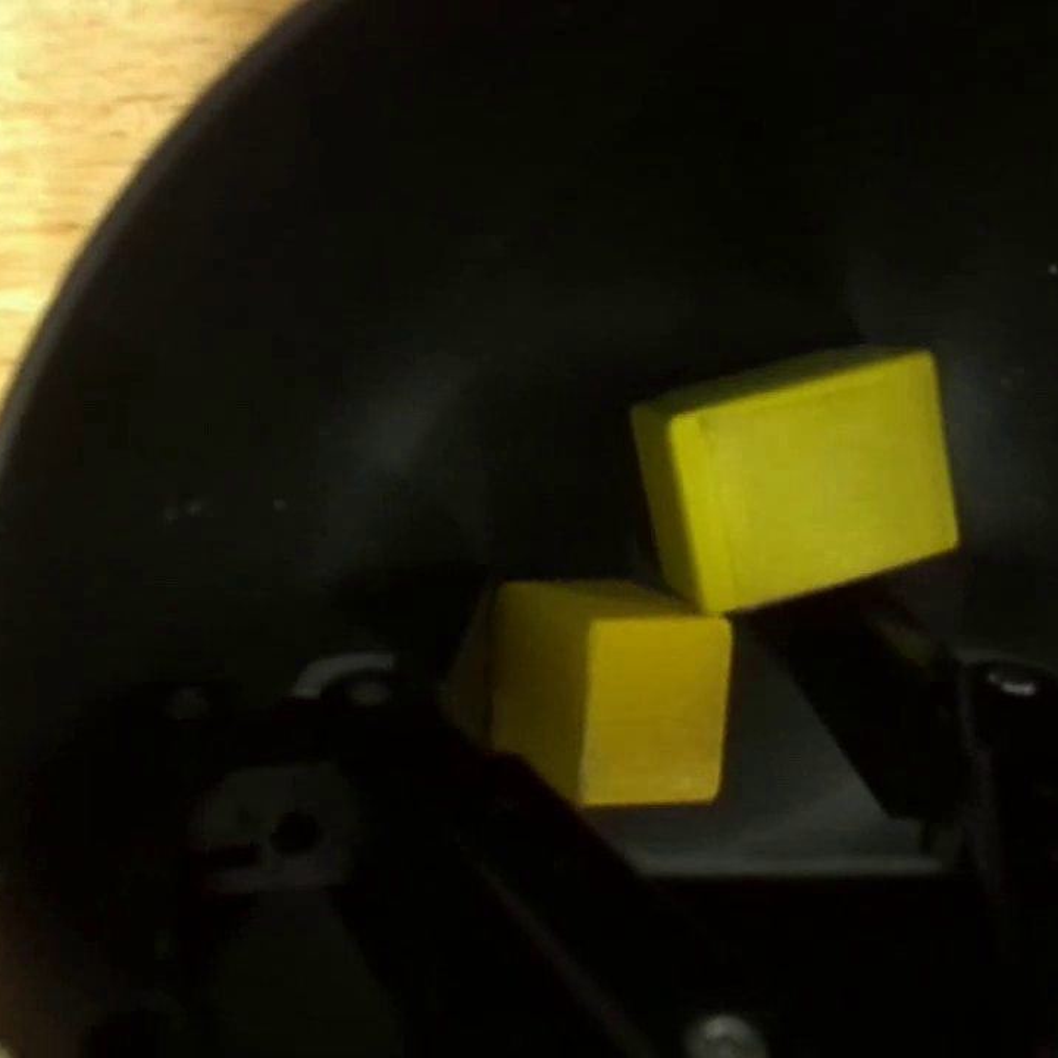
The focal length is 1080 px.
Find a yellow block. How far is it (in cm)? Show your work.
Pixel: (795, 465)
Edges: (650, 515), (942, 438)
Apparent size = sqrt((942 - 650)^2 + (515 - 438)^2) = 302 px
Real size ≈ 4.0 cm
Distance from the camera = focal length * real size / apparent size = 1080 * 4.0 / 302 = 14.3 cm
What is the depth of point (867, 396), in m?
0.14
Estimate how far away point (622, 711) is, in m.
0.14
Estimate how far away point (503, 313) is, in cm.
14.8
